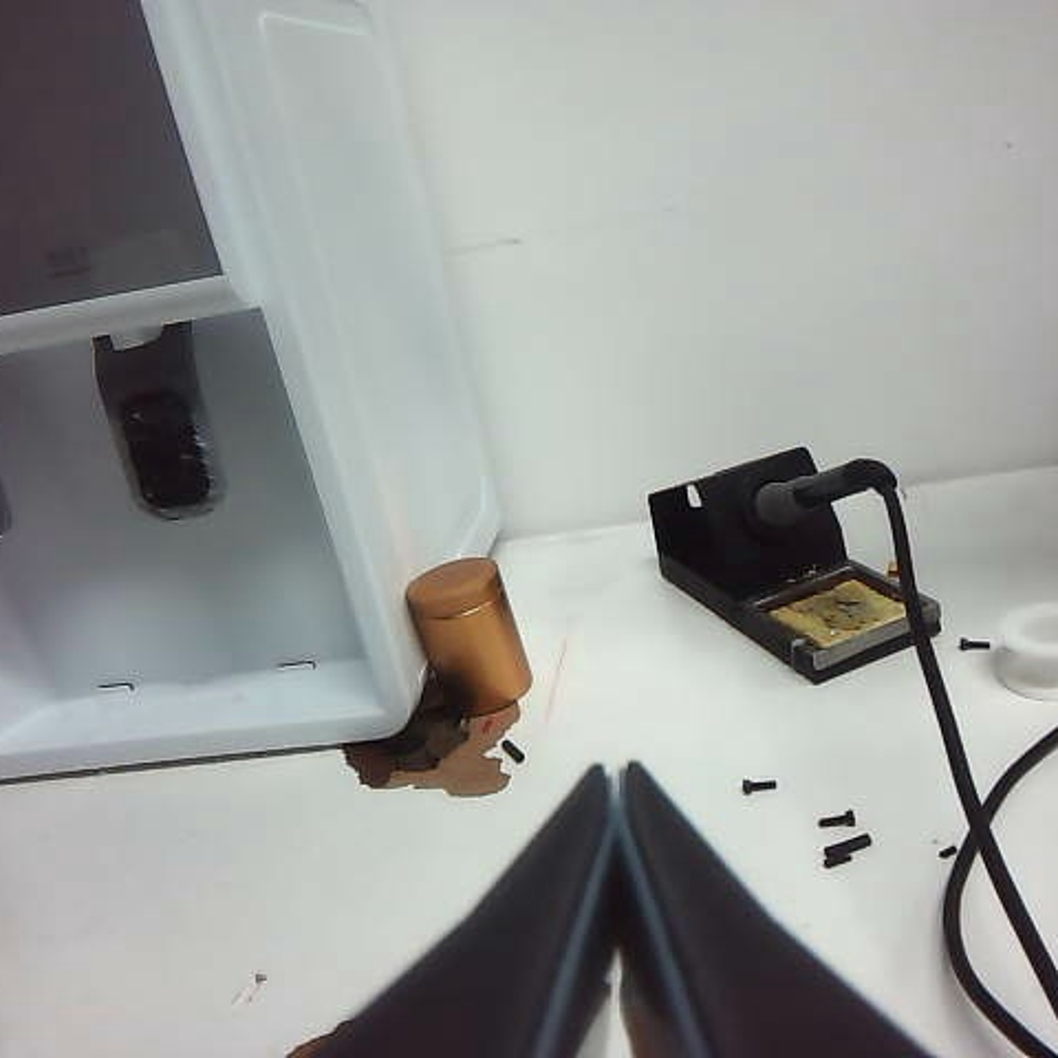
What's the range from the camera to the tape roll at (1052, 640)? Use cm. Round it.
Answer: 45
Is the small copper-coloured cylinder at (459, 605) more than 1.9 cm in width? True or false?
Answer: true
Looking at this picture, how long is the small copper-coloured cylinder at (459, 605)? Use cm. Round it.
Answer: 8
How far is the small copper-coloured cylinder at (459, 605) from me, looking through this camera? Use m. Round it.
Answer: 0.48
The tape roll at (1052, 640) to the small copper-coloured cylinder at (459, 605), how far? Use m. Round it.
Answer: 0.27
